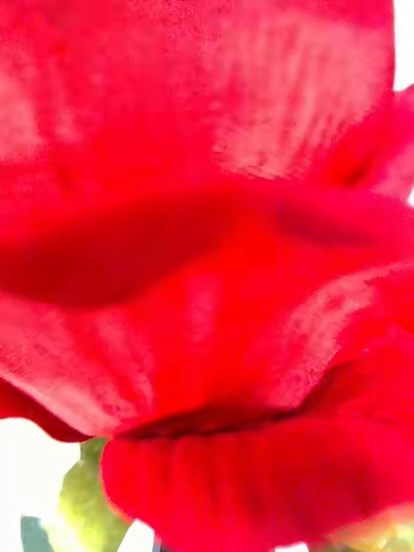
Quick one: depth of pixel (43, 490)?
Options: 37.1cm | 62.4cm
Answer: 37.1cm
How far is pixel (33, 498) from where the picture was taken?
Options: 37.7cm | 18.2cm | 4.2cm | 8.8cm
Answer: 37.7cm
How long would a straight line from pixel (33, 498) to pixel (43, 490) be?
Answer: 2.0cm
